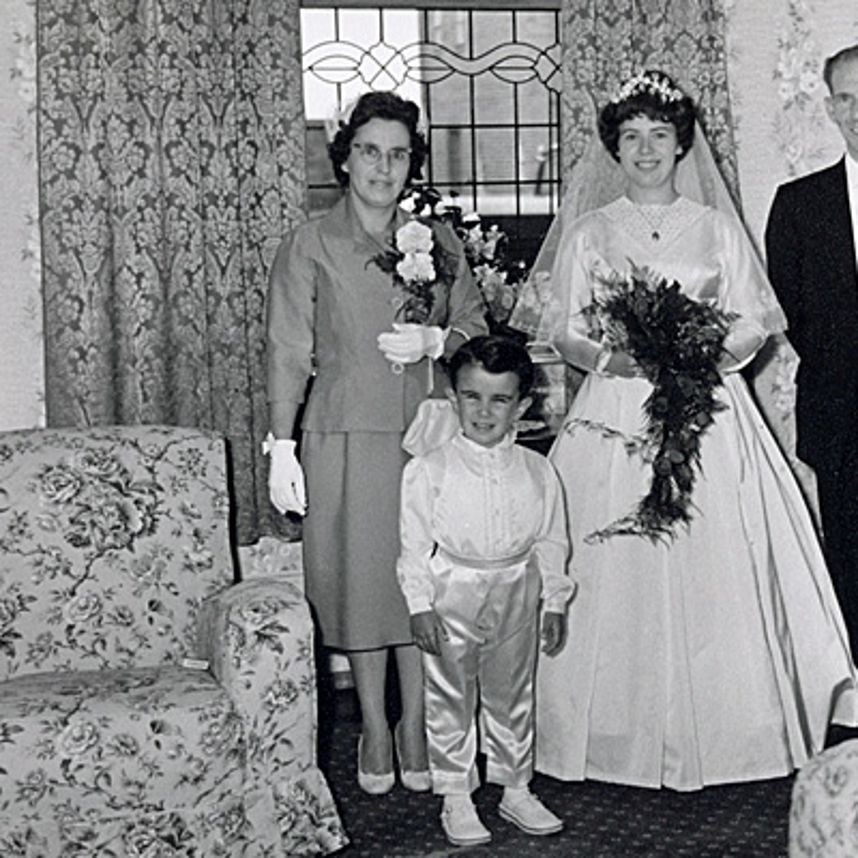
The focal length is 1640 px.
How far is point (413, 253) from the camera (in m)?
3.78
